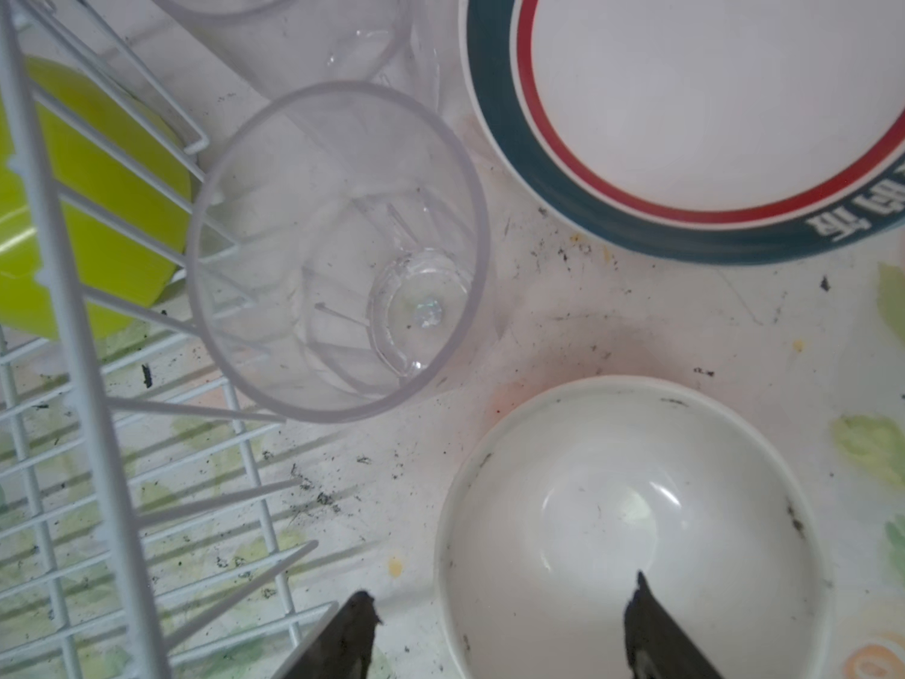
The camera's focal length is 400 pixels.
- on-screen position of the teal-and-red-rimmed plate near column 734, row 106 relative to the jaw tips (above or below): above
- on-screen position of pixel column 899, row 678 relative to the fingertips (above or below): below
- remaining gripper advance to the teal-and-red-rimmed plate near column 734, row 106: 4.3 in
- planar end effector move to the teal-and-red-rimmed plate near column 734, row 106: 3.4 in to the right; 4.1 in up
